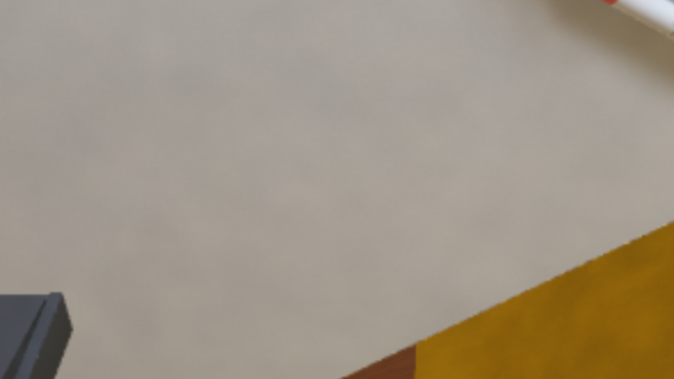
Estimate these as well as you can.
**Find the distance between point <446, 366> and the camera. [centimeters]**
92.3 cm

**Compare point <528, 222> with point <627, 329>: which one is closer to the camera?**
point <528, 222>

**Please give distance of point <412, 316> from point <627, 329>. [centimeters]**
44.8 cm

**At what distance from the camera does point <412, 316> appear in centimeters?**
41.7 cm

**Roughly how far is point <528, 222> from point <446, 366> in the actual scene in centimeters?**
54.9 cm

